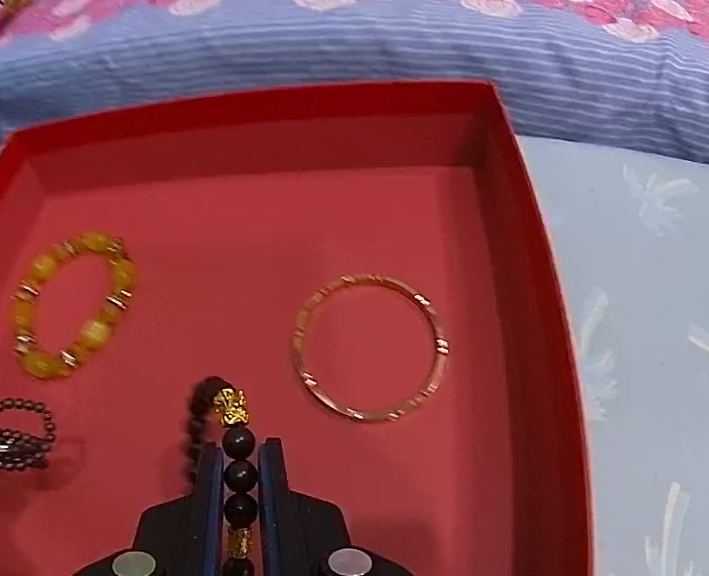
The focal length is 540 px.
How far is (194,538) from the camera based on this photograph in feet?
0.251

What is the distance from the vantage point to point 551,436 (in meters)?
0.143

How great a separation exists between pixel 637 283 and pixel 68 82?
37.5 cm

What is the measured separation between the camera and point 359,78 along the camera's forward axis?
0.306 meters

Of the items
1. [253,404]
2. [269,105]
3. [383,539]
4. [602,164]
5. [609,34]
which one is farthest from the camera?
[609,34]

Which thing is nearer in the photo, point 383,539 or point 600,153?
point 383,539

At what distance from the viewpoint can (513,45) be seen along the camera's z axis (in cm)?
27.6

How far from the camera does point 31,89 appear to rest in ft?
1.115

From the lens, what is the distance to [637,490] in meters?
0.157

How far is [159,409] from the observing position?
0.185m

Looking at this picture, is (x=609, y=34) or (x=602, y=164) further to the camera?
(x=609, y=34)

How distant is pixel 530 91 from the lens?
286 millimetres

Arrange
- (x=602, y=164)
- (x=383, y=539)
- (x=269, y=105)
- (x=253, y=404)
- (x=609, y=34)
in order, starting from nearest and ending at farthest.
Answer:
(x=383, y=539) < (x=253, y=404) < (x=269, y=105) < (x=602, y=164) < (x=609, y=34)

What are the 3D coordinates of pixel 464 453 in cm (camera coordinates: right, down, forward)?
(3.8, 5.3, 16.9)

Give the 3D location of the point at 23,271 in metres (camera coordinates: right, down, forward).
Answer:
(-0.164, -0.010, 0.233)

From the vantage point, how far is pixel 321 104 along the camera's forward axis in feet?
0.749

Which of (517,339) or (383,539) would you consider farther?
(517,339)

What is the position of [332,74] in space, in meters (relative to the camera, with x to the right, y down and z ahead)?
(-0.009, -0.128, 0.307)

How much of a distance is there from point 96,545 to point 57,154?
0.197 m

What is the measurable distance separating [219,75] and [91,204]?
0.394 feet

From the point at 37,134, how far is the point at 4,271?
2.90 inches

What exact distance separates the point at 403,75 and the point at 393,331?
0.563 feet

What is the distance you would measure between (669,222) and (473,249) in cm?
10.6
